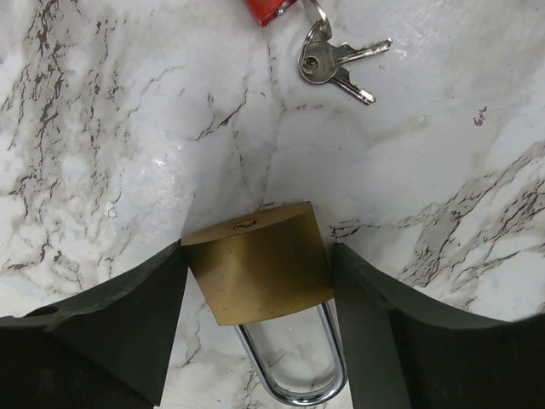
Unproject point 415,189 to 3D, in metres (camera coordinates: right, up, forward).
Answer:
(0.060, 0.008, 0.140)

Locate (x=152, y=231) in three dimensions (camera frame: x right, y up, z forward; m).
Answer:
(-0.054, -0.010, 0.149)

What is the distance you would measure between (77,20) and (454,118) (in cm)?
14.3

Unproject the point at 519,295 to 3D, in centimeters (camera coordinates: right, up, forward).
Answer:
(12.1, -4.3, 16.2)

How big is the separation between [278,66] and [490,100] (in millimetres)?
82

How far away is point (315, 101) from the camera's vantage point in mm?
126

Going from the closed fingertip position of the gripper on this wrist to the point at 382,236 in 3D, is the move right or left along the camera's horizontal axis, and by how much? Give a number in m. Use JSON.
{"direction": "right", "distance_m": 0.055}

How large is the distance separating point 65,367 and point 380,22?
13.2 centimetres

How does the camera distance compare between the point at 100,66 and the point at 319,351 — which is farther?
the point at 319,351

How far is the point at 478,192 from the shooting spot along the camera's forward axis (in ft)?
0.46

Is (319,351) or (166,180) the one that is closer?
(166,180)

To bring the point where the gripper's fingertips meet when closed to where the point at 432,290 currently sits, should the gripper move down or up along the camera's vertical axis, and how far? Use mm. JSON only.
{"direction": "down", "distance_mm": 21}

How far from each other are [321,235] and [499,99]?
3.44 inches

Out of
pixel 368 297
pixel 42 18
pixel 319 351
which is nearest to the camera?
pixel 368 297

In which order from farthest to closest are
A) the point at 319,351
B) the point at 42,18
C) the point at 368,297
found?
the point at 319,351, the point at 42,18, the point at 368,297

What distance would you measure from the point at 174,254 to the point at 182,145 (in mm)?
43

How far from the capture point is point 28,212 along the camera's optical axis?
145 mm

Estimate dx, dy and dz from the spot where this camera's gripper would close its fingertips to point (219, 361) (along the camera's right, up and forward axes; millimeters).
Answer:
(-24, -65, 31)

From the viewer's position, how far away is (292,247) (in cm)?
12.9

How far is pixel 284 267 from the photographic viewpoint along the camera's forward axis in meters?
0.13

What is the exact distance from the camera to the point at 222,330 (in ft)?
0.56

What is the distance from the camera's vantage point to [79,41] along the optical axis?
0.12 meters

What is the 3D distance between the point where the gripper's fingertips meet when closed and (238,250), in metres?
0.02

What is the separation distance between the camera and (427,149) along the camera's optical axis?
0.13 m

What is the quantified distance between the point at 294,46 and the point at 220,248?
79mm

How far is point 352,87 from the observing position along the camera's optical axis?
0.405ft
